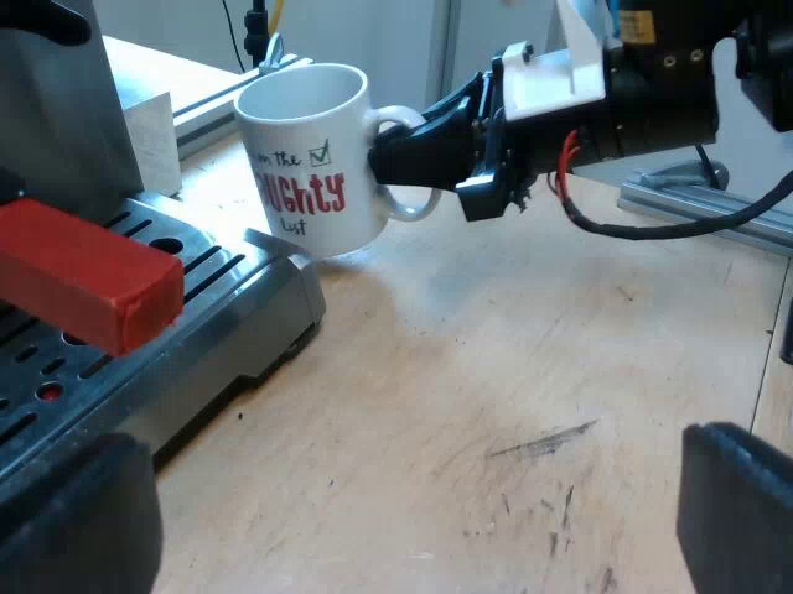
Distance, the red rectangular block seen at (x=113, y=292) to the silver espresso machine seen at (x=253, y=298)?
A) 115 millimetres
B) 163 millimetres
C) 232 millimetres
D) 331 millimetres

C)

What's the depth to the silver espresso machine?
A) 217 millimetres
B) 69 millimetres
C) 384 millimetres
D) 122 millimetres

C)

